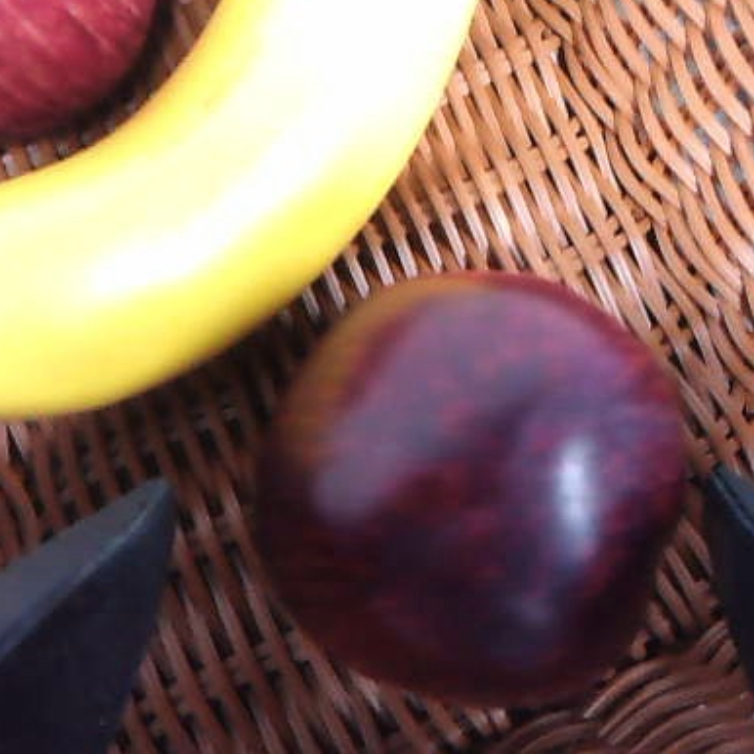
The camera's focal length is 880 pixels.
Query: Suppose the camera faces due south. Is the red apple-like fruit @ (469, 499) on the east or west side of the banana @ (57, 290)?
a. east
b. west
Result: b. west
Query: Printing this photo line by line beginning at the top, would the red apple-like fruit @ (469, 499) start printing earlier than the banana @ (57, 290)?
a. yes
b. no
Result: b. no
Query: If the arm was aimed at the red apple-like fruit @ (469, 499) but stopped at the banana @ (57, 290), on which side of its target did it miss, right or left?
a. left
b. right
Result: a. left
